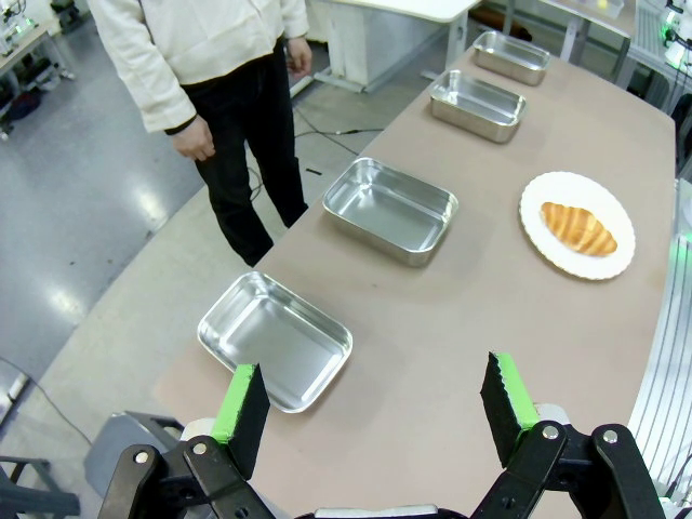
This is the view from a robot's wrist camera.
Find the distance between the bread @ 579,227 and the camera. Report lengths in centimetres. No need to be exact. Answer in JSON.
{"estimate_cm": 55}
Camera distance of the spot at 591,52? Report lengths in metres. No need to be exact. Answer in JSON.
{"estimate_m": 2.52}
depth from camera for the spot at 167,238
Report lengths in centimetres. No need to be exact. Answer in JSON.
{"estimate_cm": 182}
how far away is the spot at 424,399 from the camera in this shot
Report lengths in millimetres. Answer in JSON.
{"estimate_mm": 476}
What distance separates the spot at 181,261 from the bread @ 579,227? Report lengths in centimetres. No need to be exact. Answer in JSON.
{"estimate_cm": 165}
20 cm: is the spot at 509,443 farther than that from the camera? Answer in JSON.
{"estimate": false}
